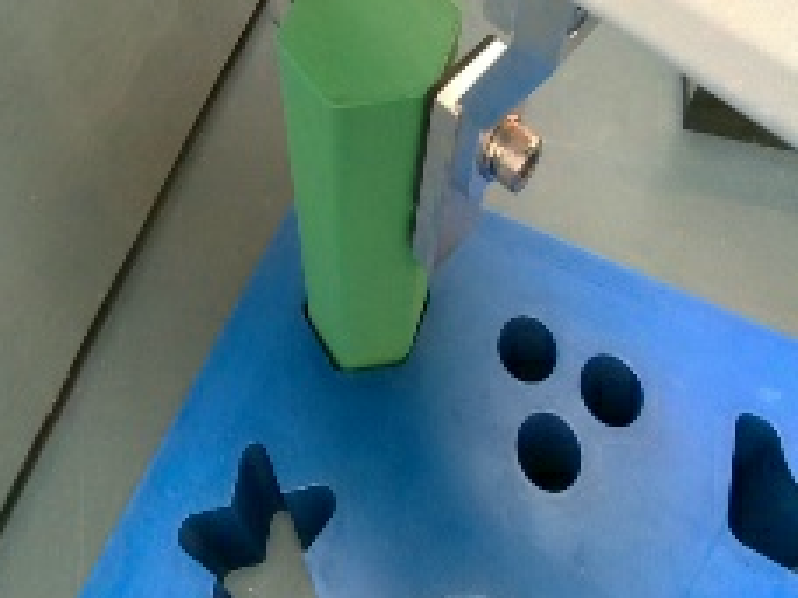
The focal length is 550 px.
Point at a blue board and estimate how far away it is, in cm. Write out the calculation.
Position in the image: (603, 501)
Opposite edges: (152, 470), (785, 470)
Span in pixels = 785 - 152 = 633 px
Real span: about 19.2 cm
Depth = focal length * real span / span in pixels = 550 * 19.2 / 633 = 16.7 cm
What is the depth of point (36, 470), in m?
0.227
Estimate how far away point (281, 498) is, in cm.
18.6
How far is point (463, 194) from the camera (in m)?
0.129
